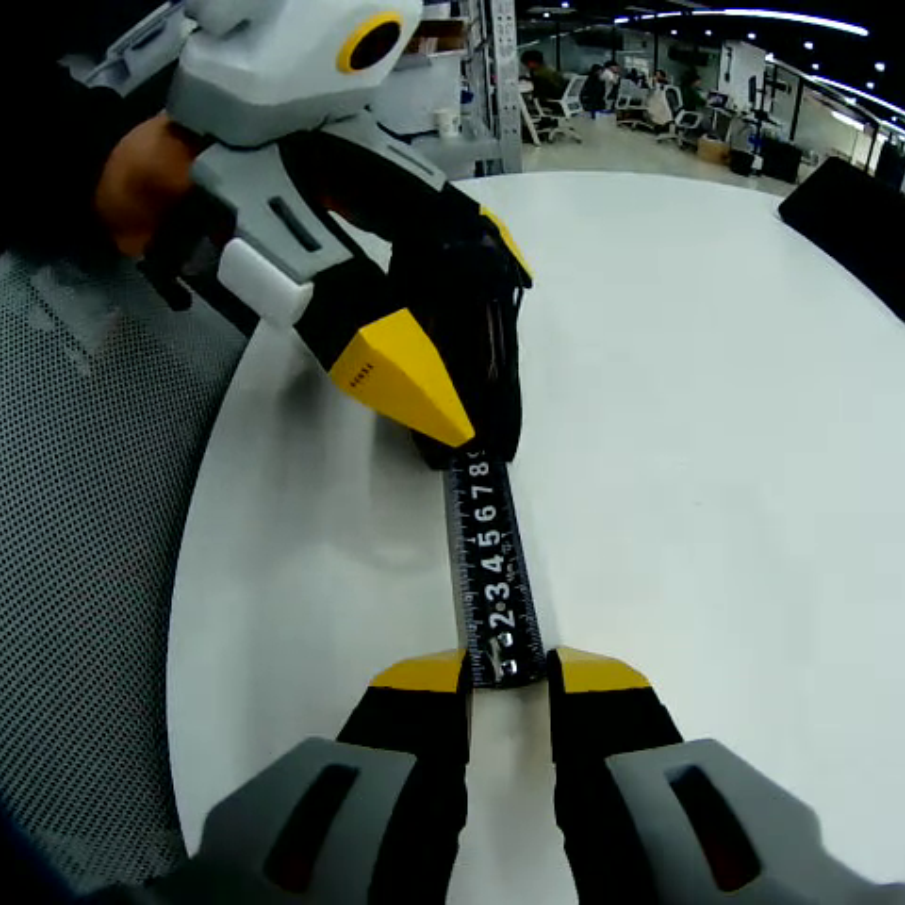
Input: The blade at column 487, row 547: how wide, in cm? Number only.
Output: 2.3
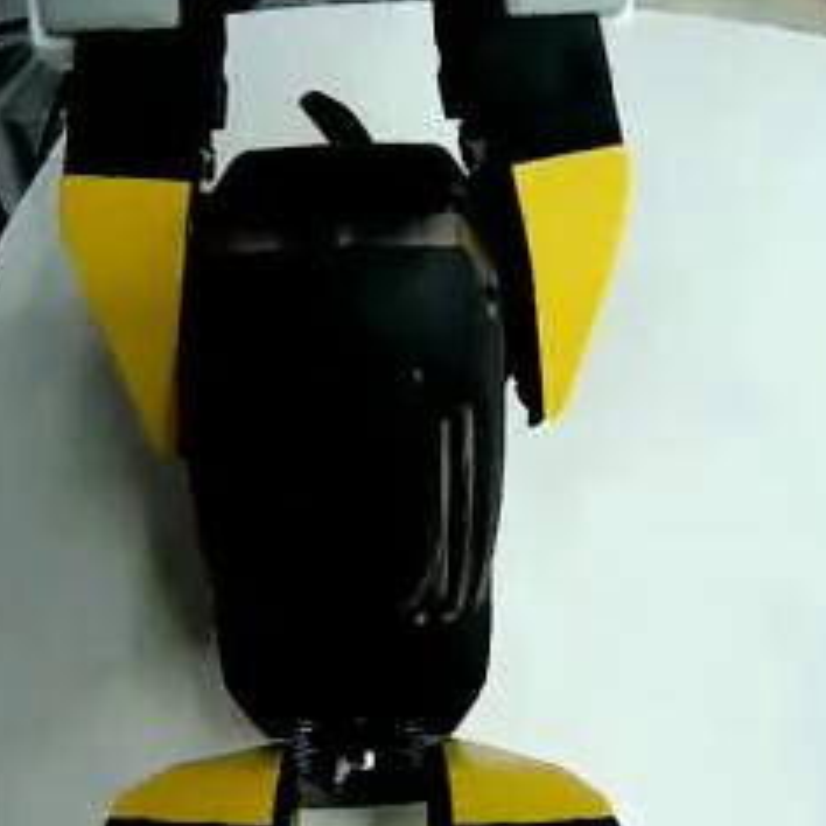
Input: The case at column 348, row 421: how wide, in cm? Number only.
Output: 4.4
